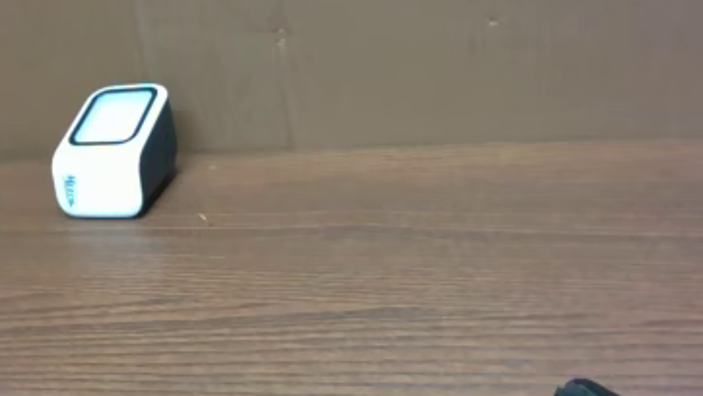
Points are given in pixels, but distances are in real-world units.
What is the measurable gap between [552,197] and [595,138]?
4.76 inches

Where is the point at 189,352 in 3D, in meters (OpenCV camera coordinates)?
(-0.102, 0.097, 0.386)

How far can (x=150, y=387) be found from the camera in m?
0.36

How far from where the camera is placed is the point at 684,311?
398 millimetres

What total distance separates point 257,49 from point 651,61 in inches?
13.73

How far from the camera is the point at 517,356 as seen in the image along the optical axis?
0.37 meters

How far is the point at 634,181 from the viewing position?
54.0 centimetres

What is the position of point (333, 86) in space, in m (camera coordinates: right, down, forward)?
(-0.021, -0.110, 0.623)

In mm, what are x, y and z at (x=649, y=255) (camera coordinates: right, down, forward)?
(192, 37, 449)

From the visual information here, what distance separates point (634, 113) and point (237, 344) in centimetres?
41.5

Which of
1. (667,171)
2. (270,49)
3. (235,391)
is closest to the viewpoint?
(235,391)

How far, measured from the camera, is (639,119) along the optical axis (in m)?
0.60

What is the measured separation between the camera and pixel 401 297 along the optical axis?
42.3cm

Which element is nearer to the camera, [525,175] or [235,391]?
[235,391]

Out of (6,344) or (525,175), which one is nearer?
(6,344)

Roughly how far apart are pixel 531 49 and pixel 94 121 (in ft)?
1.33

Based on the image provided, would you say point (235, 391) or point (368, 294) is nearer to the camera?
point (235, 391)

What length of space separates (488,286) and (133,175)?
1.001ft

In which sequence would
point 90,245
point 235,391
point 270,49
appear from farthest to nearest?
point 270,49, point 90,245, point 235,391

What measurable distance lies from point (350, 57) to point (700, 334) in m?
0.36

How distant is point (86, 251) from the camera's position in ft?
1.65

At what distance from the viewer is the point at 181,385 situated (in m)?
0.36

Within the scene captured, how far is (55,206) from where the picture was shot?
1.918 feet
